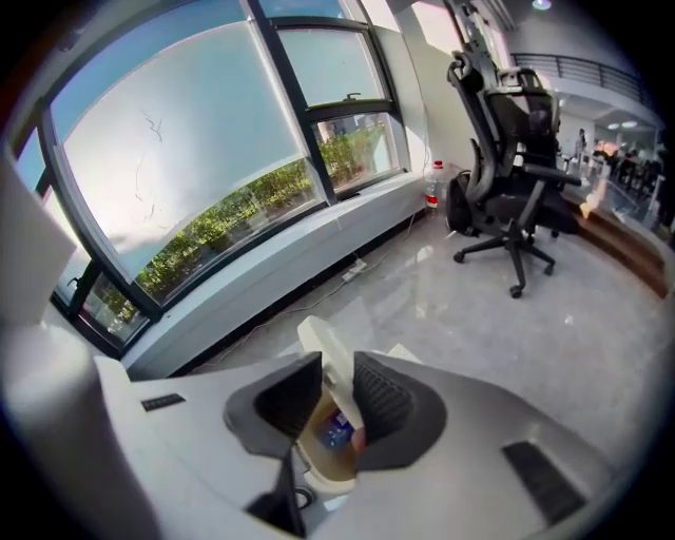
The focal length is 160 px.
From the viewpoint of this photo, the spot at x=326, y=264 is 41.2 in away.
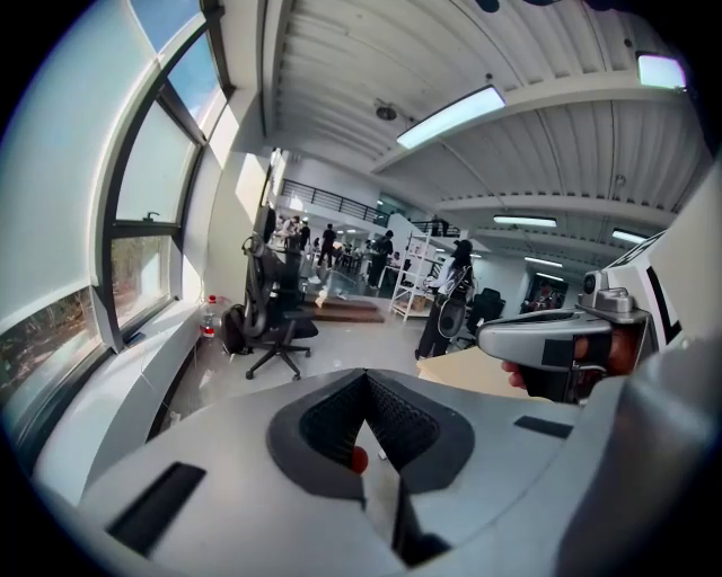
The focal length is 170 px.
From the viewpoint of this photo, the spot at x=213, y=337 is 48.4 in away.
